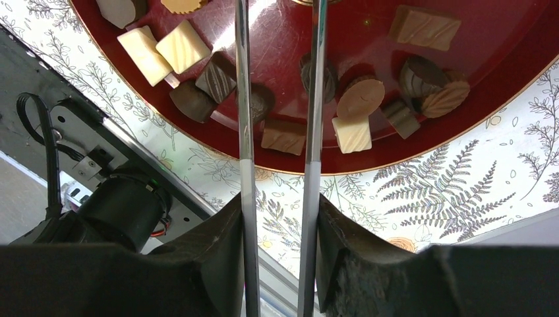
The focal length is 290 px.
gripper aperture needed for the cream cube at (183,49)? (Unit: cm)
2.7 cm
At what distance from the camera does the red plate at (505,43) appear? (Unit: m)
0.181 m
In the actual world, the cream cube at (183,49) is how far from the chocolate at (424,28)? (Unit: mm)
150 mm
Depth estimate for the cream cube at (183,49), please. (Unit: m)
0.186 m
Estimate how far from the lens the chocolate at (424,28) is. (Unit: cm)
16.6 cm
